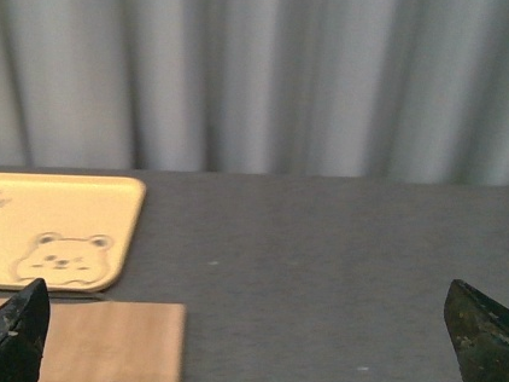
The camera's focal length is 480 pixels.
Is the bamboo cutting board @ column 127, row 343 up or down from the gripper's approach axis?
Move the gripper down.
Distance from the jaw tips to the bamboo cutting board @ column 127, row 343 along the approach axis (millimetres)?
Still 220 millimetres.
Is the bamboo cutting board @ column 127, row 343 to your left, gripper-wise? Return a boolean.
true
